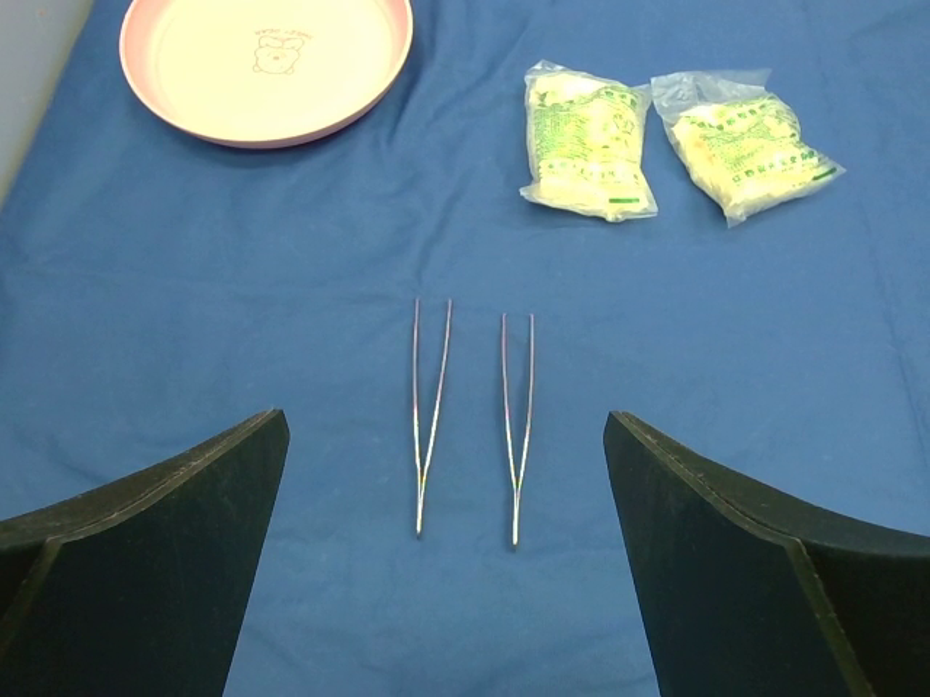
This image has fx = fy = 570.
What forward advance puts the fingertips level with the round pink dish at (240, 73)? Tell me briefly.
That'd be 34.4 centimeters.
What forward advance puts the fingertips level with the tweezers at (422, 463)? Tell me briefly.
That'd be 7.3 centimeters.
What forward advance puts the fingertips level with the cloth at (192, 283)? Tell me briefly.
That'd be 17.6 centimeters.
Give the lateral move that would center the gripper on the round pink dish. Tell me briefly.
16.1 centimeters to the left.
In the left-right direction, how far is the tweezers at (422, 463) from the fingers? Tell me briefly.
About 1.9 centimeters to the left, I think.
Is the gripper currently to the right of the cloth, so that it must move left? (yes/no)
yes
